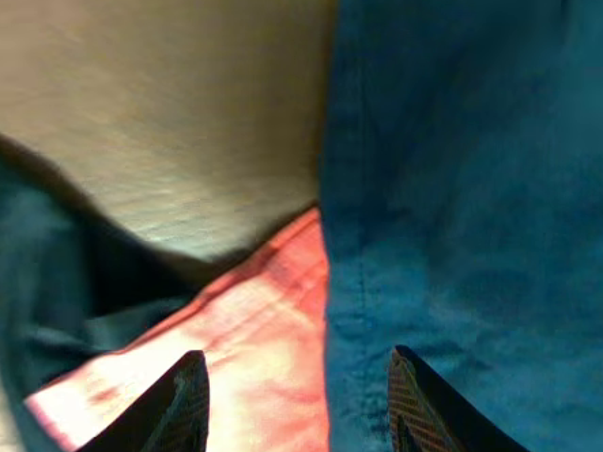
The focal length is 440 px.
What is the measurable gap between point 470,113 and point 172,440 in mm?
128

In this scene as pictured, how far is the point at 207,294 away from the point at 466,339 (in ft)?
0.308

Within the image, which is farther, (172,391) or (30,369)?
(30,369)

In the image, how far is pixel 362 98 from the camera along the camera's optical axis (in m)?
0.164

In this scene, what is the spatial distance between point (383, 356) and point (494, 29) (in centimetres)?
11.9

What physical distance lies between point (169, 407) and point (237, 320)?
0.319 ft

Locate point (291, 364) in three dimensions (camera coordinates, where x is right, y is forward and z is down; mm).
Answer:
(-4, 173, 54)

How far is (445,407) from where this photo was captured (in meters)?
0.072

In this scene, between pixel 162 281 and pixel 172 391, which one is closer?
pixel 172 391

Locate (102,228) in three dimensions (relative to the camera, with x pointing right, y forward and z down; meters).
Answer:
(-0.075, 0.166, 0.001)

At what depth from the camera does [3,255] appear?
16.0 centimetres

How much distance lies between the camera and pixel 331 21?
0.538 ft

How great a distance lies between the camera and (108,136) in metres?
0.162

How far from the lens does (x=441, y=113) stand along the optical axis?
5.95 inches

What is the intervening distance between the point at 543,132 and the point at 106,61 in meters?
0.150

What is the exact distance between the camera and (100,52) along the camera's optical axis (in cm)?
15.8

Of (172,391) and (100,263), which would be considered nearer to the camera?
(172,391)

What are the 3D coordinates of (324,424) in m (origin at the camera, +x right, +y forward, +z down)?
(0.009, 0.176, 0.079)

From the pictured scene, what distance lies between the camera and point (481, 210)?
0.146 m

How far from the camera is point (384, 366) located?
169 millimetres

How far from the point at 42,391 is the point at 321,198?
12.5 centimetres
